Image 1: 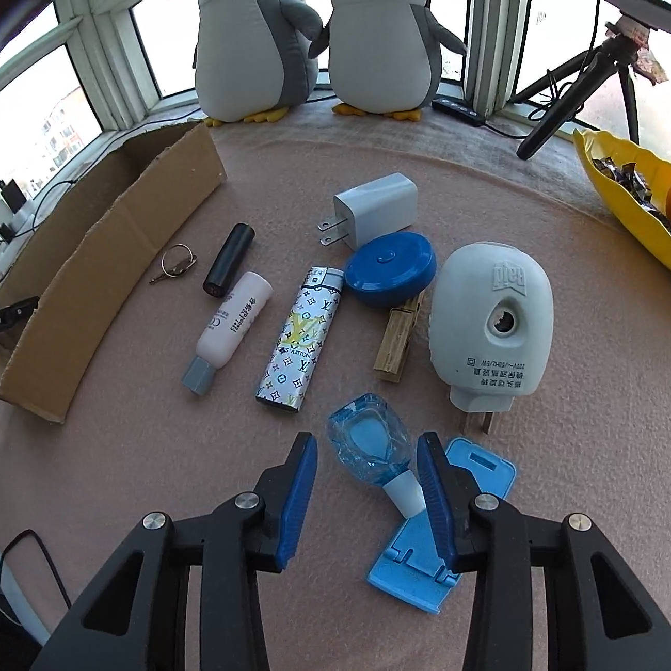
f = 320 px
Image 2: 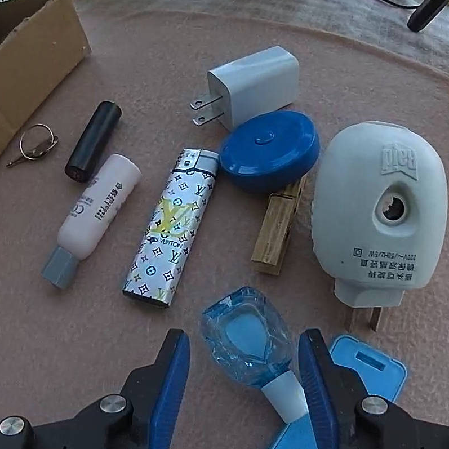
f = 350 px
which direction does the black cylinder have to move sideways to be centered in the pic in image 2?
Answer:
right
